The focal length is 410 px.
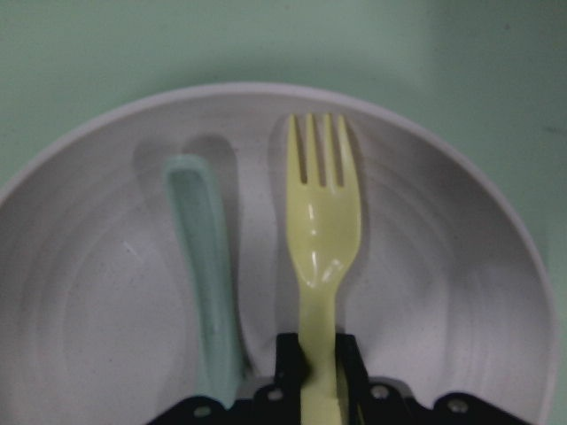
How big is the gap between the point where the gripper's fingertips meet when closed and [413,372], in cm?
3.9

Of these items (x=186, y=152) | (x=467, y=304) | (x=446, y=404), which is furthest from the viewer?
(x=467, y=304)

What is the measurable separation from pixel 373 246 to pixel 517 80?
74 mm

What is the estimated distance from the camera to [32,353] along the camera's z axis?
0.15 meters

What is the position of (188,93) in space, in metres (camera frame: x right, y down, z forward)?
(-0.029, -0.036, 0.123)

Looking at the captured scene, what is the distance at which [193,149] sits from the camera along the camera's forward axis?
0.429ft

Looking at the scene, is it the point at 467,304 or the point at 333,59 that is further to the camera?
the point at 467,304

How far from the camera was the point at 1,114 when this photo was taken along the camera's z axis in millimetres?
131

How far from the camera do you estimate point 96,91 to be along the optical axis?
130 mm

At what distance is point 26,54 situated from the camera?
127 mm

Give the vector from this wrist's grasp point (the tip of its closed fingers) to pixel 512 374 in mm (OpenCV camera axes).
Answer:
(79, 7, 4)

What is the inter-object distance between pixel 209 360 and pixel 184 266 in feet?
0.12

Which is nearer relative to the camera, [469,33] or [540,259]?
[469,33]

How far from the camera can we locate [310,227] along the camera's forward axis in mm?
139

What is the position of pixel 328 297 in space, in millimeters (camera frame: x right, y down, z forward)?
(15, 29, 143)

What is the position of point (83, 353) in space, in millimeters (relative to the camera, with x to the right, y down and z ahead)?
(-75, 52, 153)

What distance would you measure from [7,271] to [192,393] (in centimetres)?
7.9

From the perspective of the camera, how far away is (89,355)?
0.504ft

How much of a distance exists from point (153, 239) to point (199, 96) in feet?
0.17

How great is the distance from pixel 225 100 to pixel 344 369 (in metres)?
0.09

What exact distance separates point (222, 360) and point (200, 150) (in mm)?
77

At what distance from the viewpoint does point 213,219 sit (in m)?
0.14

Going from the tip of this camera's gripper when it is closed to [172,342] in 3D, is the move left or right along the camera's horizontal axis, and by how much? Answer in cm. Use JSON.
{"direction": "left", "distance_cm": 5.4}

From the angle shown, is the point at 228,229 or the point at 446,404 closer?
the point at 446,404

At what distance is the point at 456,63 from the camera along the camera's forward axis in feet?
0.44

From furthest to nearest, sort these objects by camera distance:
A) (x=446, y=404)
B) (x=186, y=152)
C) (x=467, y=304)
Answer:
(x=467, y=304)
(x=186, y=152)
(x=446, y=404)
